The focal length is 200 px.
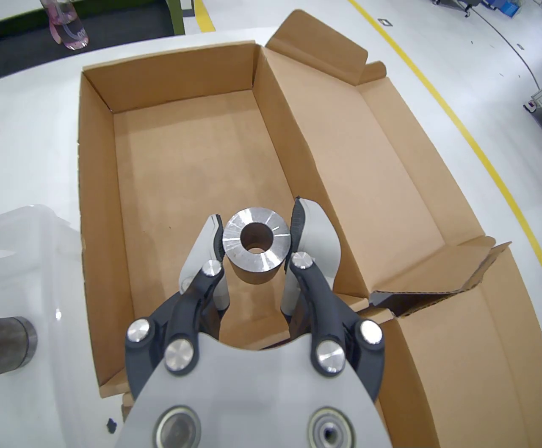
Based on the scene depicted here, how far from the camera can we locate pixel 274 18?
1.41 m

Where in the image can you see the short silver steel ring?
(256, 247)

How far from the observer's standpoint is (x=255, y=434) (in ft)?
0.14

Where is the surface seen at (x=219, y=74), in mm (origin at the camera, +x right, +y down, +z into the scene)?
(-61, -193, 271)

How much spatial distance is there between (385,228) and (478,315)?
0.570 ft

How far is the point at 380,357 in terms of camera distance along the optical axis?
6.2 cm

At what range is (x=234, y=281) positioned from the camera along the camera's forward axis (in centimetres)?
22.1

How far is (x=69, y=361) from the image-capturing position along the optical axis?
0.11 m

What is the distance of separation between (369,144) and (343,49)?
154mm

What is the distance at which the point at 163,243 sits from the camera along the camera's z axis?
226 millimetres

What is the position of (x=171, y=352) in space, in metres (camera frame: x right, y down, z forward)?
(-0.026, 0.039, 0.056)

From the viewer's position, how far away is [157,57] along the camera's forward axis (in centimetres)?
22.9

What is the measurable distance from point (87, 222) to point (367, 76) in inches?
17.87

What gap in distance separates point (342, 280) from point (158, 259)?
0.637ft

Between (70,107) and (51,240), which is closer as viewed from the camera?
(51,240)

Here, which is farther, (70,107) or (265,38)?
(265,38)

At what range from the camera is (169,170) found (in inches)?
10.02

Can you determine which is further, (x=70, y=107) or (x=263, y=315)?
(x=70, y=107)
